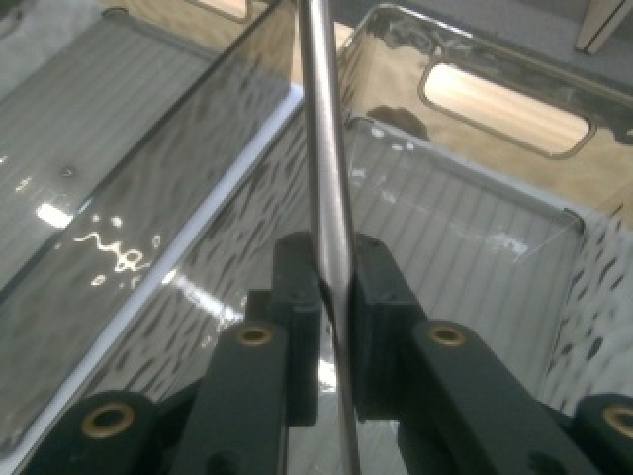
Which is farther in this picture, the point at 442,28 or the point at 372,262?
the point at 442,28

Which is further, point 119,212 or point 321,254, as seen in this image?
point 119,212

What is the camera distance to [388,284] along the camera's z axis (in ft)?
0.268

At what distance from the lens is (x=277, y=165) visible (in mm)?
181

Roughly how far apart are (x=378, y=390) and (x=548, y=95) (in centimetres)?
18.7

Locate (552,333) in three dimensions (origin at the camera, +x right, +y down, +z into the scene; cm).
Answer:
(11.7, 4.8, 22.1)

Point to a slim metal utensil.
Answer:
(323,149)

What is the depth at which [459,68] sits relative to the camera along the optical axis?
0.216m

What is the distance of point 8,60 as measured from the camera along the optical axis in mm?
243

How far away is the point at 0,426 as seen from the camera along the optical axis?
154mm

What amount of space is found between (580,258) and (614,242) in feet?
0.091

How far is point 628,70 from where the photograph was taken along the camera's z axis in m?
1.369

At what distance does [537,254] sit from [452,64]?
111 mm

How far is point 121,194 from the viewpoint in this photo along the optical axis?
0.159 m

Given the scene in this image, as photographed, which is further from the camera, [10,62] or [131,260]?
[10,62]

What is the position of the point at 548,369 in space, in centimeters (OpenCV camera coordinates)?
(11.0, 6.3, 21.2)

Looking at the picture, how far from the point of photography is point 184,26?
0.282 metres

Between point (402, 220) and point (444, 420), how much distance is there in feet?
0.617
